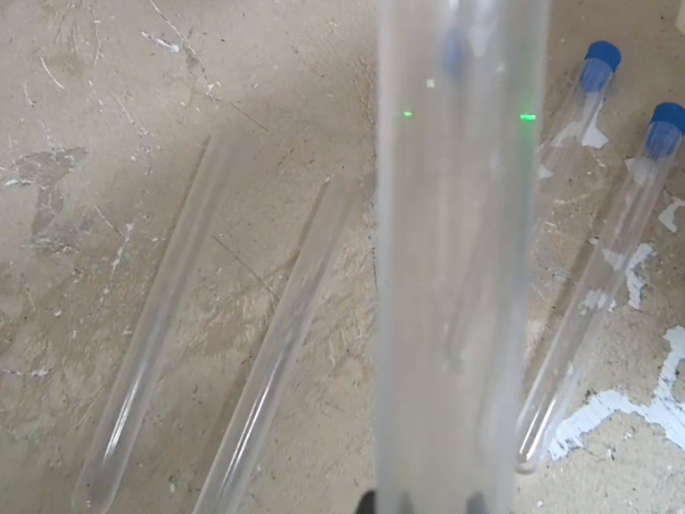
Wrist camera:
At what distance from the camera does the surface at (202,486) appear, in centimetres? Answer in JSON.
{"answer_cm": 23.9}
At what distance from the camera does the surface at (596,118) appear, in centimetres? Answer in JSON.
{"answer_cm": 26.4}
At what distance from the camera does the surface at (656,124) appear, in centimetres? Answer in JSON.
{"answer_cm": 24.3}
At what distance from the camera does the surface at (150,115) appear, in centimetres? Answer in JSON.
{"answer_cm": 30.8}
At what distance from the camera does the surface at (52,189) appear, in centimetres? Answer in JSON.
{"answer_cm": 30.1}
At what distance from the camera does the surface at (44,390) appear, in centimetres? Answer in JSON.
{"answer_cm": 26.5}
